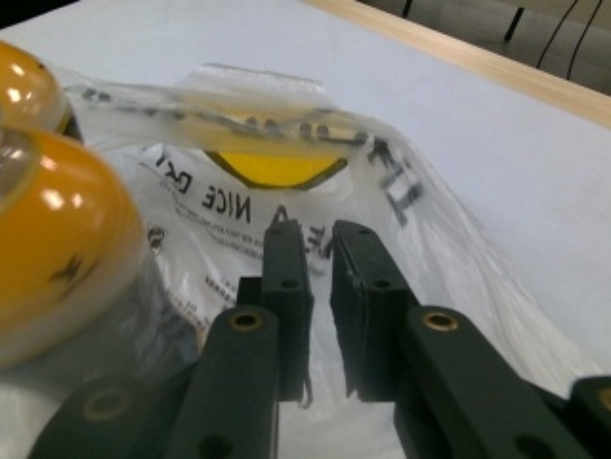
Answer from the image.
Input: What's the distance from my viewpoint to the bag at (258, 182), in centimeters? Leave out the unit.
Output: 23.3
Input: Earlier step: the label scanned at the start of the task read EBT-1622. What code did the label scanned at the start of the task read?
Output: EBT-1622
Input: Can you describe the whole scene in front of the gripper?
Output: A dark two-fingered gripper reaches over a crumpled, translucent plastic bag with black printing and a yellow design, lying on a white tabletop with a wood-coloured edge. Two shiny, rounded orange objects are at the left side of the view. Part of the floor and some thin dark cables or legs show beyond the table at the top right.
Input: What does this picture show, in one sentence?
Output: A dark robotic gripper is positioned over a printed plastic bag on a white table, with shiny orange rounded objects to the left.
Input: In the actual world, the bag at (258, 182) is how far from point (487, 257), in centimeters? Leave out the unit.
Output: 13.1
Input: What distance separates point (214, 259) from the camera, in centimeters? Leave out the unit.
Output: 21.9
